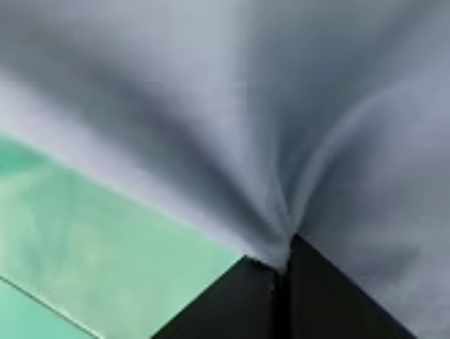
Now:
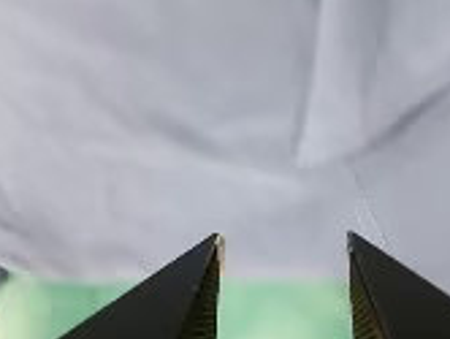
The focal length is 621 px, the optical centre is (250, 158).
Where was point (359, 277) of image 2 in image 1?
on the gripper
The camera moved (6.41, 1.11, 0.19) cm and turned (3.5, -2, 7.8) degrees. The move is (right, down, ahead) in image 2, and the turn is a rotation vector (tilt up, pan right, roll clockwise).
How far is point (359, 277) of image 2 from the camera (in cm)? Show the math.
In image 1: it moves with the camera, so can't triangulate
Estimated depth ≈ 15.7 cm
